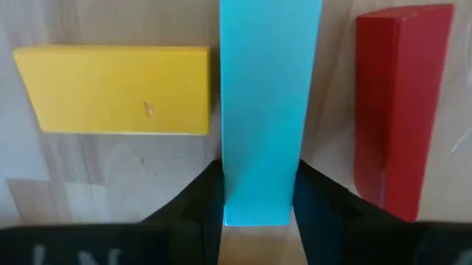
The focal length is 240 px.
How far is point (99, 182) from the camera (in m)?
0.112
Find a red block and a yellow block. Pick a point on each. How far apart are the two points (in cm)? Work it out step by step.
Red block: at (402, 32), depth ≈ 6.4 cm
Yellow block: at (105, 89), depth ≈ 7.5 cm
Difference across the image ≈ 8.8 cm
Depth difference = 7.5 − 6.4 = 1.1 cm
Distance = √(difference across the image² + depth difference²) = √(8.8² + 1.1²) = 8.9 cm
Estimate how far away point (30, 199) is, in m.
0.117
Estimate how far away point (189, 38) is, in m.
0.084
